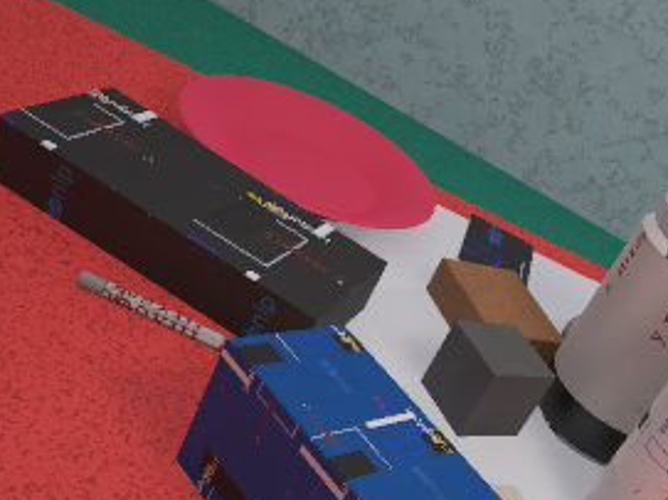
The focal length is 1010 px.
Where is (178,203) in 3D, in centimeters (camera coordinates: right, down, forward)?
(-7.7, -2.2, 53.3)

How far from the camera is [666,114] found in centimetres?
274.8

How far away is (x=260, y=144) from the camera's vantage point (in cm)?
70.9

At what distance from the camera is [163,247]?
1.700 feet

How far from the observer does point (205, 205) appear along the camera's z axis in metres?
0.543

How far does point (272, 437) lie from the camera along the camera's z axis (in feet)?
1.239

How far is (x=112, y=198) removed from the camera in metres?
0.522

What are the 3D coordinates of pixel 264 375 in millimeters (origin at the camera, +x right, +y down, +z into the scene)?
(-26, 47, 383)

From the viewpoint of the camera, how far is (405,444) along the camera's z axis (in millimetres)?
380

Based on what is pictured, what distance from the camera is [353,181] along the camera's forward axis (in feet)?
2.369
